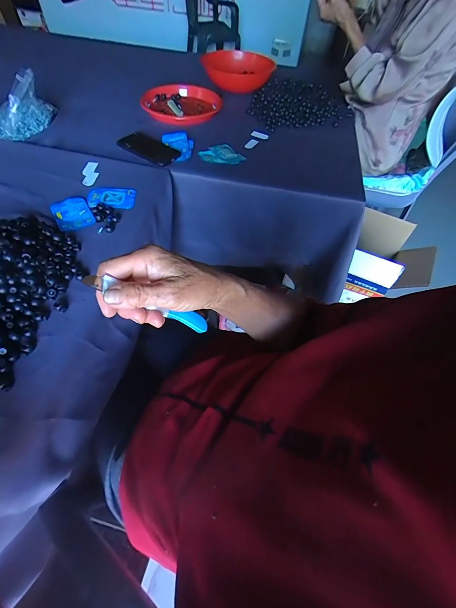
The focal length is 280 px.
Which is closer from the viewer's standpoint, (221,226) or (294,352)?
(294,352)

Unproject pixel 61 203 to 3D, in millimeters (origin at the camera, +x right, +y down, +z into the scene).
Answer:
(-333, -202, 567)

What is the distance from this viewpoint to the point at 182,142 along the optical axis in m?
0.750

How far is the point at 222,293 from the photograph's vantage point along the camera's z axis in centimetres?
27.5

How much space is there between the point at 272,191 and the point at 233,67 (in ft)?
2.363

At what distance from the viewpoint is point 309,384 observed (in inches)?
9.51

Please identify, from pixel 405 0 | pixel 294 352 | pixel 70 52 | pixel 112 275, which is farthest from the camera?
pixel 70 52

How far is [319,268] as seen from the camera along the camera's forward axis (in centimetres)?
86.8

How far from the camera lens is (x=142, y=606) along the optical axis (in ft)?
0.935

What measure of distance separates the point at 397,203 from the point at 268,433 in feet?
3.779

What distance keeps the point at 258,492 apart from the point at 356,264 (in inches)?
42.59

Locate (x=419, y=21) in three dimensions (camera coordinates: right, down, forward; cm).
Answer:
(46.8, -69.1, 69.1)

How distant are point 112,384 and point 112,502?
0.569 ft

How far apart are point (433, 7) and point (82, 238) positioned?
0.956m

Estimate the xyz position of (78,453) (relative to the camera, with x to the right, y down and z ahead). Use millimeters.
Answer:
(-230, 230, 435)

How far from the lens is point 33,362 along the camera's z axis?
15.40 inches

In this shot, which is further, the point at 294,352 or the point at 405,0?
the point at 405,0

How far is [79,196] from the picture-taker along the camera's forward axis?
0.591 metres

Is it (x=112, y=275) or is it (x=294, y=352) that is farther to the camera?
(x=294, y=352)

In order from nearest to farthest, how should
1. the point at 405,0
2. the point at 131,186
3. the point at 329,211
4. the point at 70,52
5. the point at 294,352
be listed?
the point at 294,352, the point at 131,186, the point at 329,211, the point at 405,0, the point at 70,52

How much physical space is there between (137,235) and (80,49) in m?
1.157

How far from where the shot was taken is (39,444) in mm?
380

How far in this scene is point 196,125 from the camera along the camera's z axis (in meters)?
0.800
